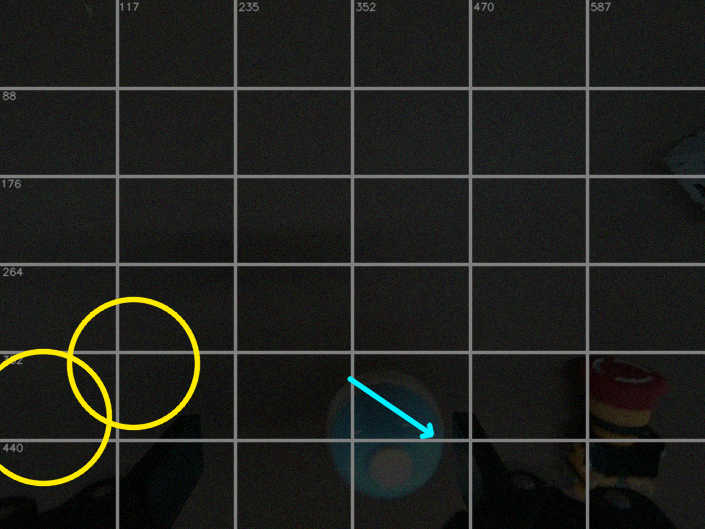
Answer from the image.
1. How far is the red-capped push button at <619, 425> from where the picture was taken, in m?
0.210
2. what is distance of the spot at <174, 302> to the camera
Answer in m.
0.232
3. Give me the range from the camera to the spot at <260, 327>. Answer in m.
0.234
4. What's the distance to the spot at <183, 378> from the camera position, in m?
0.238
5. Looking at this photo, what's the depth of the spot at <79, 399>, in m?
0.240
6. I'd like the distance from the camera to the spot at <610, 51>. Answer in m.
0.213
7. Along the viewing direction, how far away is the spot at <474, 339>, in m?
0.234
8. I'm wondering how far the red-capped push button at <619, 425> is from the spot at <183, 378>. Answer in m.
0.230
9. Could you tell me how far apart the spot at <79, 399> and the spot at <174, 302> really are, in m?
0.081
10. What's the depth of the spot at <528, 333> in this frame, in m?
0.233
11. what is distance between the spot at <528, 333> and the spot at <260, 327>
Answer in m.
0.147
